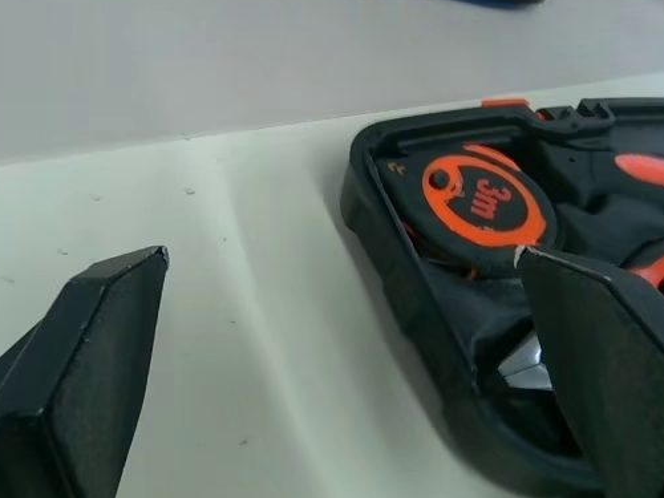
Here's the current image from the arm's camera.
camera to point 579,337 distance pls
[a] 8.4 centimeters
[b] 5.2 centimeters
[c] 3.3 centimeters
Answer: a
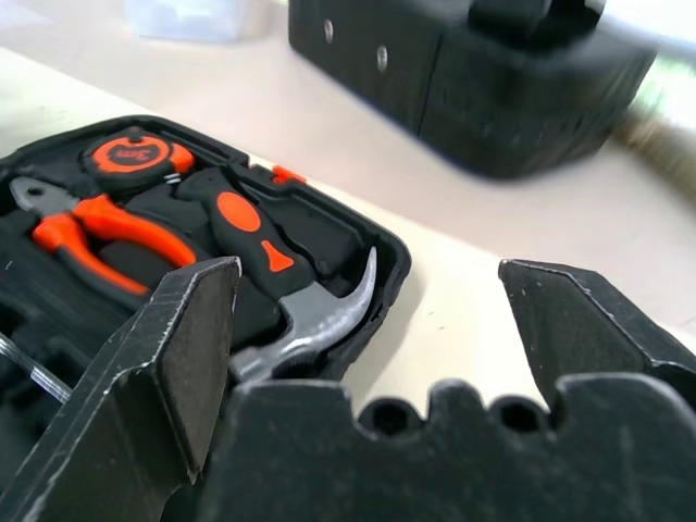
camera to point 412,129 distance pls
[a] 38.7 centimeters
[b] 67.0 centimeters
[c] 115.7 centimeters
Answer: a
